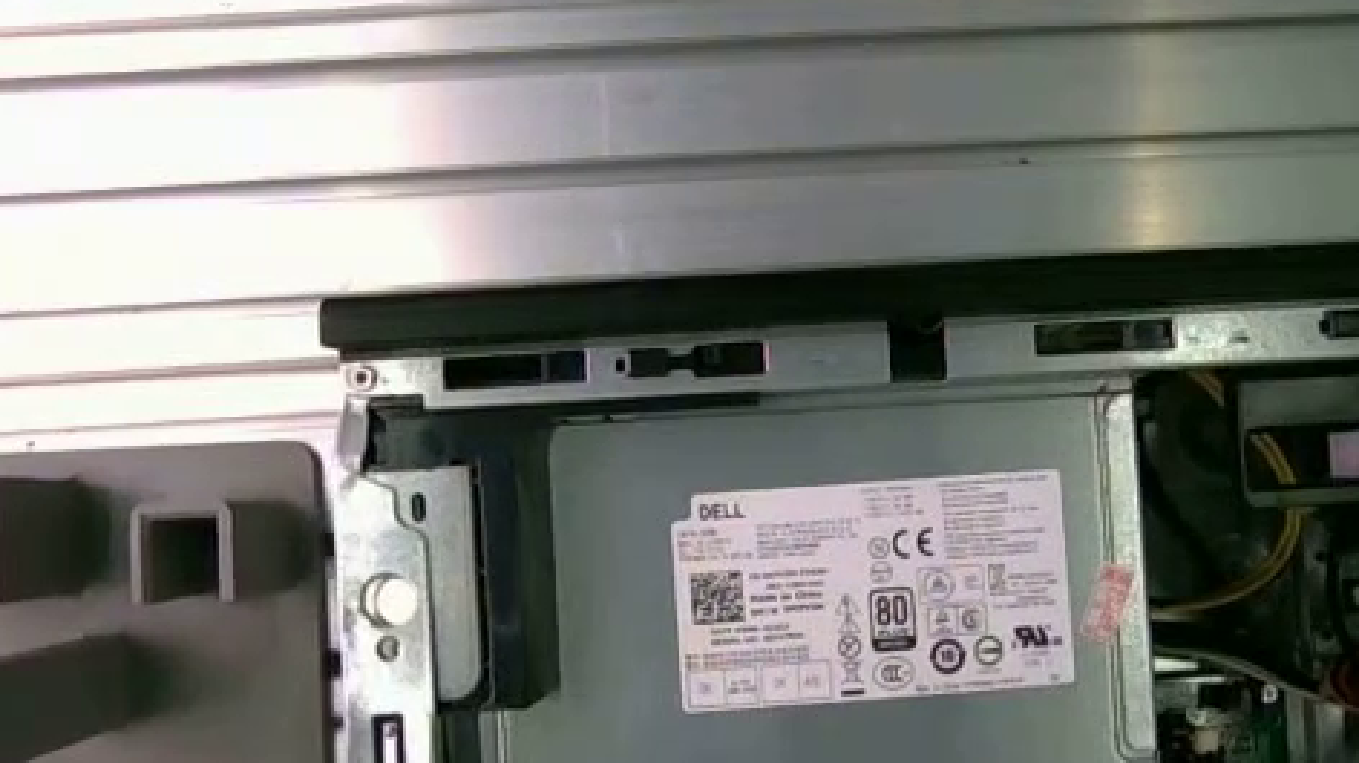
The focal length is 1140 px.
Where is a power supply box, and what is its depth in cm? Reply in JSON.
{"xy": [827, 611], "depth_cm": 22.4}
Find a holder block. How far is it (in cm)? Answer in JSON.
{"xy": [84, 732], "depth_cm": 34.9}
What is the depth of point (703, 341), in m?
0.216
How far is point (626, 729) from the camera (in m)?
0.222
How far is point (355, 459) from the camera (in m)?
0.210
